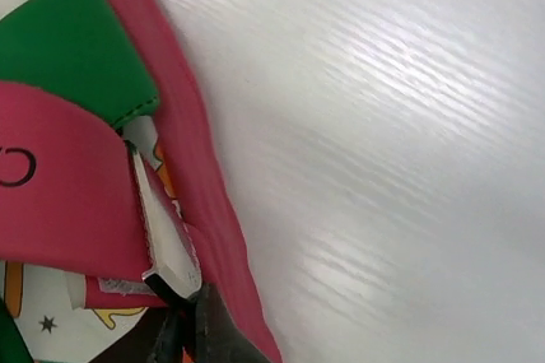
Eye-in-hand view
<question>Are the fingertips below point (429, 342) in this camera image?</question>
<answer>No.</answer>
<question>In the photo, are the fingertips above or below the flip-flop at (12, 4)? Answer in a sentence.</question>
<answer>The fingertips appear below the flip-flop at (12, 4) in the photo.</answer>
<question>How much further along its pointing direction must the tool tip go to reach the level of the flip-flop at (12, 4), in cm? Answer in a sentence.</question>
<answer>To be level with the flip-flop, the gripper must still advance 7.2 cm.</answer>
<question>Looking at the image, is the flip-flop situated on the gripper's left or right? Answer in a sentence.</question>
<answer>To reach the flip-flop, the hand has to go left.</answer>
